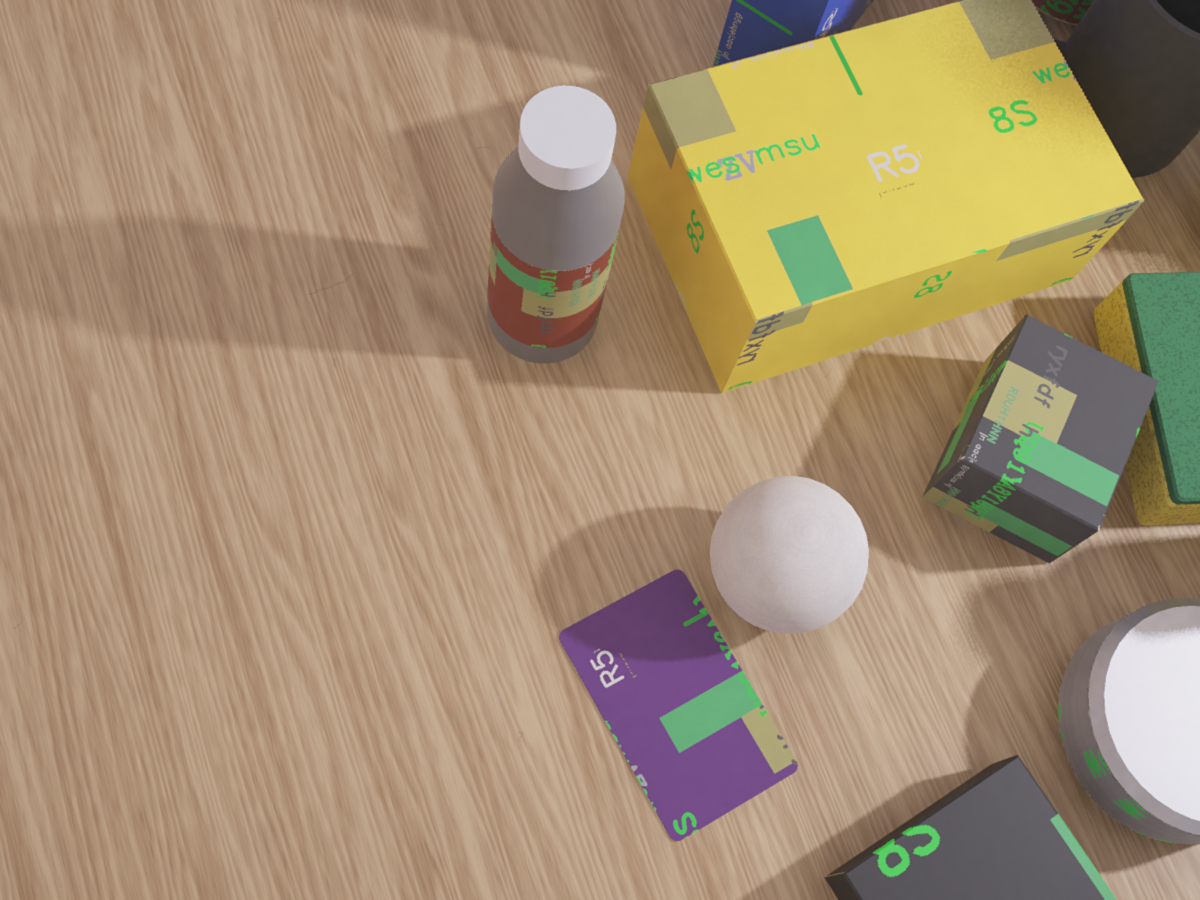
### Let me know whether the bottle seen at (554, 227) is farther from the camera than 0.7 m.
nope

### At what distance from the camera does the box seen at (873, 184) appear?
0.511 m

### Compute the depth of the ball seen at (789, 554) in camera coordinates.
0.471 m

### Distance from the box seen at (873, 184) to the ball seen at (789, 554)?
0.145 m

